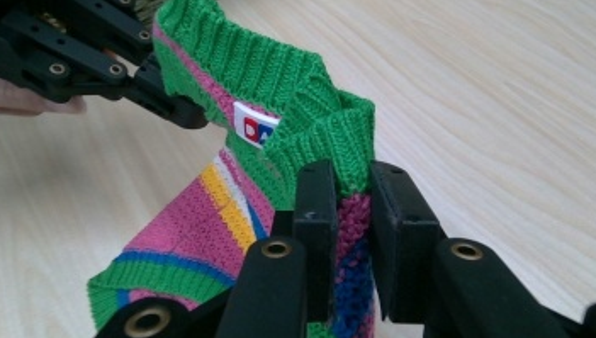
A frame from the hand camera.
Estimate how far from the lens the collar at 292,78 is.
0.123 m.
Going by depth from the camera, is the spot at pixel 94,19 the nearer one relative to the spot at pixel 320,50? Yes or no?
Yes.
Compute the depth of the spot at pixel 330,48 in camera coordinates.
0.317 m.
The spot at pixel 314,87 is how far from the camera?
0.116 m.
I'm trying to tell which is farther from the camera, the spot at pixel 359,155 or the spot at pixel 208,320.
The spot at pixel 359,155.
